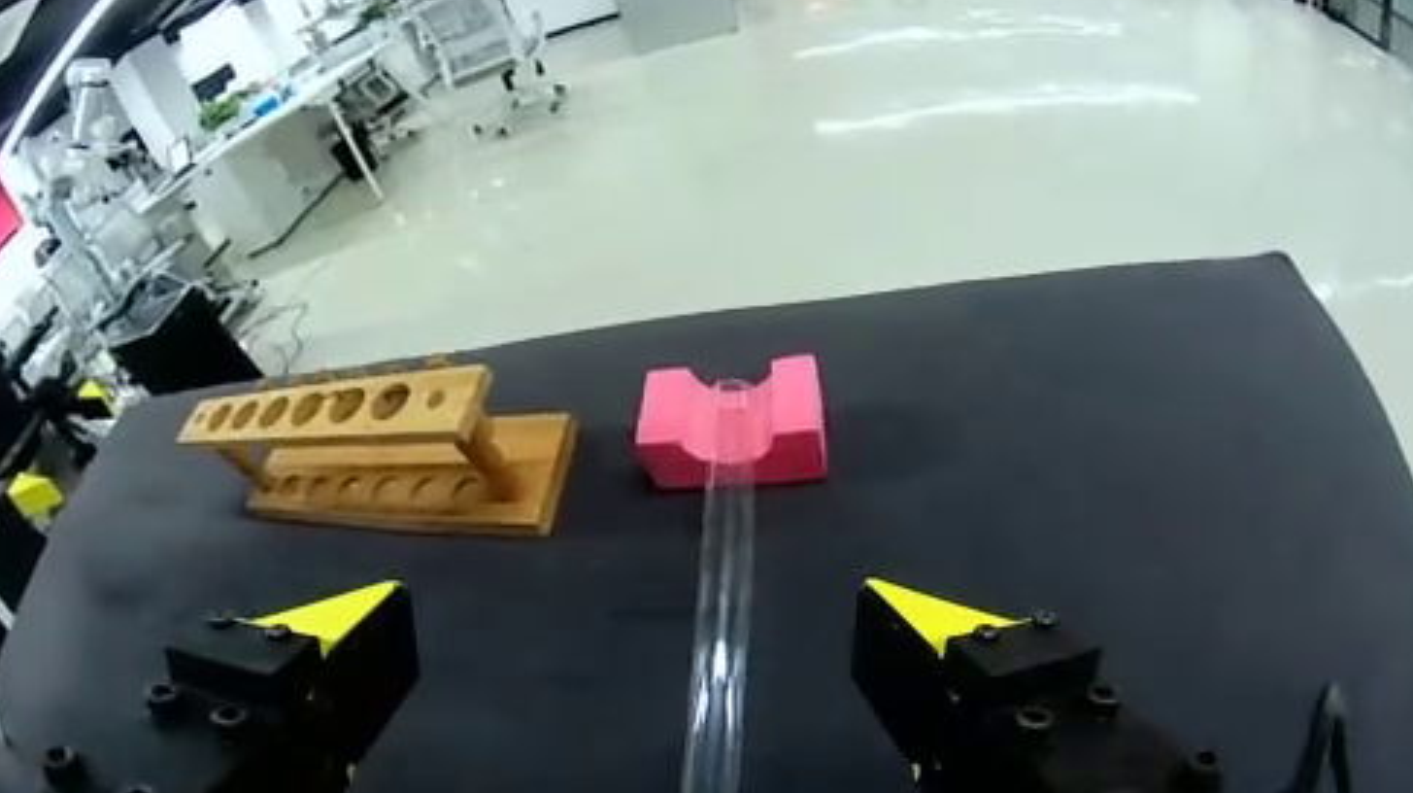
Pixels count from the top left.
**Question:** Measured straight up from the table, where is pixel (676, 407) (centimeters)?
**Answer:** approx. 4 centimetres

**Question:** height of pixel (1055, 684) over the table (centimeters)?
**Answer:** approx. 15 centimetres

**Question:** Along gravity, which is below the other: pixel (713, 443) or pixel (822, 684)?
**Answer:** pixel (822, 684)

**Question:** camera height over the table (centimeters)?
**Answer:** approx. 23 centimetres

